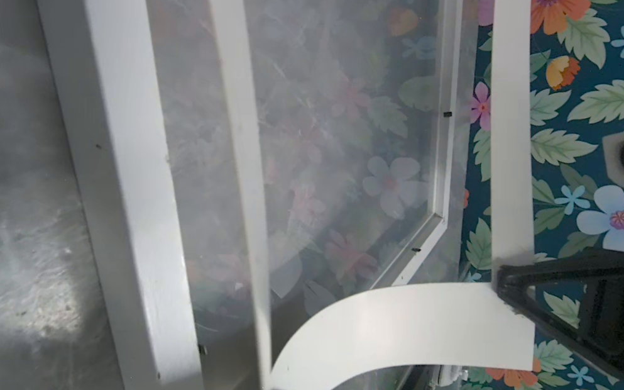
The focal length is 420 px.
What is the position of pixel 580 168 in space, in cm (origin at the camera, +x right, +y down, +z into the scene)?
(34.4, -3.3, 57.8)

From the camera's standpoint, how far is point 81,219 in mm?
132

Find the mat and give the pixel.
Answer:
(399,325)

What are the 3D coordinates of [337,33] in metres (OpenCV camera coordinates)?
(0.013, -0.090, 0.248)

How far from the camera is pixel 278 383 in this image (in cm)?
21.4

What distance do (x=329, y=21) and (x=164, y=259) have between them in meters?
0.164

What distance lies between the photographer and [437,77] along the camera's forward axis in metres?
0.415

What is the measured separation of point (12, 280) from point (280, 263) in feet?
0.444

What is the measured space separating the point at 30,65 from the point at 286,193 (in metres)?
0.139

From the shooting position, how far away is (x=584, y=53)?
21.12 inches

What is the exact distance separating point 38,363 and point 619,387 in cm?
74.6

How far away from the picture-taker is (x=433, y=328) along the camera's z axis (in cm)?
26.6

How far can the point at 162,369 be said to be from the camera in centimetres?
14.0

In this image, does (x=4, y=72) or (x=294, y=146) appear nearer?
(x=4, y=72)

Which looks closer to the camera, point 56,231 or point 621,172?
point 56,231

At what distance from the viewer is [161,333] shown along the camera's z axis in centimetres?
13.7

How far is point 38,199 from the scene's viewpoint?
11.9 centimetres

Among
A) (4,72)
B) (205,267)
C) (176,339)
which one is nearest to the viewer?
(4,72)
